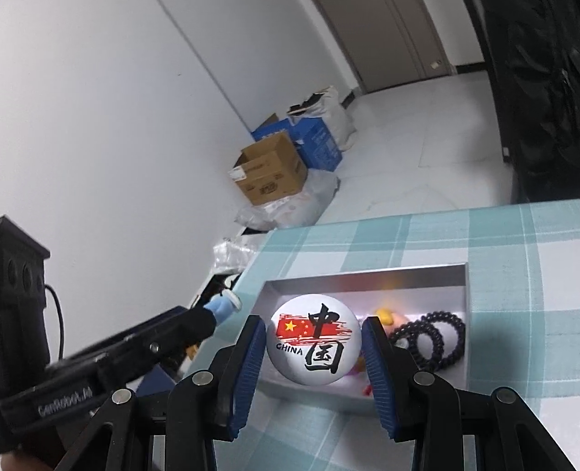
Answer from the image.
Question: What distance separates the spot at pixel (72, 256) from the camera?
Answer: 74.7 cm

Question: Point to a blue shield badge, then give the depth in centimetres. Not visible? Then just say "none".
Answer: none

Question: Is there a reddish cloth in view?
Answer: no

